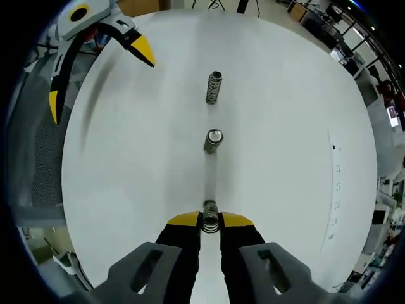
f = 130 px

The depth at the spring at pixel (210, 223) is 0.111 m.
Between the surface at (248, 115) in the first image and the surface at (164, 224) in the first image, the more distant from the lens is the surface at (248, 115) in the first image.
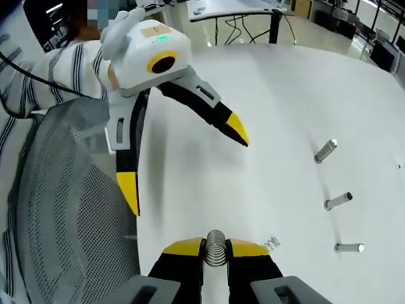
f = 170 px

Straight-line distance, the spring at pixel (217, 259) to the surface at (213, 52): 0.503 m.
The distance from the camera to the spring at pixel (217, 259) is 0.094 m.
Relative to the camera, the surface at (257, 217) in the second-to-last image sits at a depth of 0.167 m.
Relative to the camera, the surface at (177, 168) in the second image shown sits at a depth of 0.261 m.
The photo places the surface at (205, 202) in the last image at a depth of 0.228 m.
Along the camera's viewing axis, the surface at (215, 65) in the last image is 0.393 m out.
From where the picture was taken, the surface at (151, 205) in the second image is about 0.239 m away.
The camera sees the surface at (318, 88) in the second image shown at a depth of 0.312 m.
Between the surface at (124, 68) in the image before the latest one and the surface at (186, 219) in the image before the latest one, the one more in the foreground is the surface at (186, 219) in the image before the latest one.
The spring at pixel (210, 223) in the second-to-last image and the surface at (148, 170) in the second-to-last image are 0.106 m apart.
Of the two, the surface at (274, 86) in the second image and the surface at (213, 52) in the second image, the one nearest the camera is the surface at (274, 86) in the second image.
